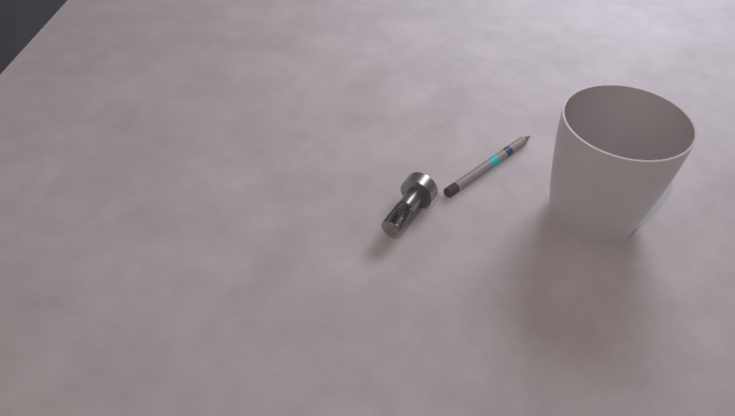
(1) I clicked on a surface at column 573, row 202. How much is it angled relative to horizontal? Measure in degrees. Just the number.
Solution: 82
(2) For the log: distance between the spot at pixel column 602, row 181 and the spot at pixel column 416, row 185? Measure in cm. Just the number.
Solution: 15.0
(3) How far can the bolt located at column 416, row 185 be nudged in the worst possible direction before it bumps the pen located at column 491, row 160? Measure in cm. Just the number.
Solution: 1.3
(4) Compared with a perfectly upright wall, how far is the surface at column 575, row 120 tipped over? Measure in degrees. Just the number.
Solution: 5
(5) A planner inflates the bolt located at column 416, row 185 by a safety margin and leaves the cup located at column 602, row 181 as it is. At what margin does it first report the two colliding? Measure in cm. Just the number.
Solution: 9.6
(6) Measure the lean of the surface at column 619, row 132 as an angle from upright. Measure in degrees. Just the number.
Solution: 6
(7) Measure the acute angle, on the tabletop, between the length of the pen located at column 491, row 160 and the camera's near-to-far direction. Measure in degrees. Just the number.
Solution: 48
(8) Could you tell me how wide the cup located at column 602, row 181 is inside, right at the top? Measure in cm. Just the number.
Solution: 9.4
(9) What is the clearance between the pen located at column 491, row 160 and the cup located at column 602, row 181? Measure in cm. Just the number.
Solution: 5.7
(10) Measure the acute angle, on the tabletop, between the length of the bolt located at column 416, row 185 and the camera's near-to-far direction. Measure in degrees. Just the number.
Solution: 31
